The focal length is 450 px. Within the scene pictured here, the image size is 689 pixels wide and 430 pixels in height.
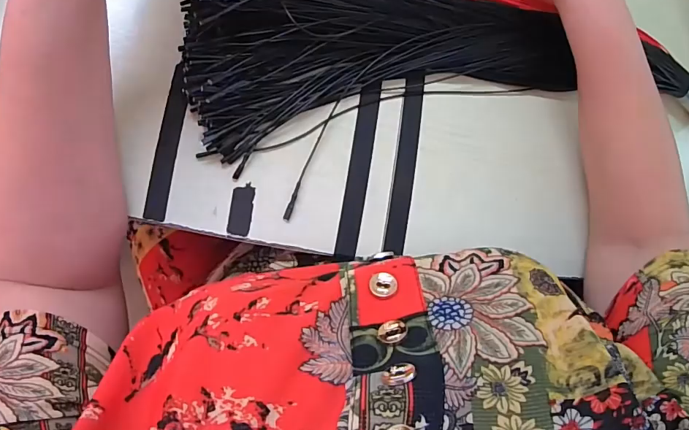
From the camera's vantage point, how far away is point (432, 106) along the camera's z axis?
320 millimetres

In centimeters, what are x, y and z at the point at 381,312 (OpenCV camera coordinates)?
(2.0, 5.0, 22.6)

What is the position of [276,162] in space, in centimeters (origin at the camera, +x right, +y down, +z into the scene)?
(-4.5, -3.4, 29.0)

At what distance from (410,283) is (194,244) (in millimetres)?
299

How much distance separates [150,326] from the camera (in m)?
0.220

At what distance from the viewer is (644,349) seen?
0.690 ft

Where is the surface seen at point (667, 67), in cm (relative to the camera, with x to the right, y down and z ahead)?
(32.7, -12.6, 34.3)

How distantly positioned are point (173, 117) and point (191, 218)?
6.8 cm

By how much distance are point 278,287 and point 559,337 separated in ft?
0.496

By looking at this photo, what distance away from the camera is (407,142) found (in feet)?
1.035

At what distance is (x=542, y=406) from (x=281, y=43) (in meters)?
0.256

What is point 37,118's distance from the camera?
178mm

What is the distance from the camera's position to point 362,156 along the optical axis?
0.306 metres

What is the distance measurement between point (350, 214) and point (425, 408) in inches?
6.13

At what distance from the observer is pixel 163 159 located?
27.4 centimetres

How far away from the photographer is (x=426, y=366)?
0.189 metres

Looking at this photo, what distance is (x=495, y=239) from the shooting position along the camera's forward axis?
1.086ft

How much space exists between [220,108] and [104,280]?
5.25 inches
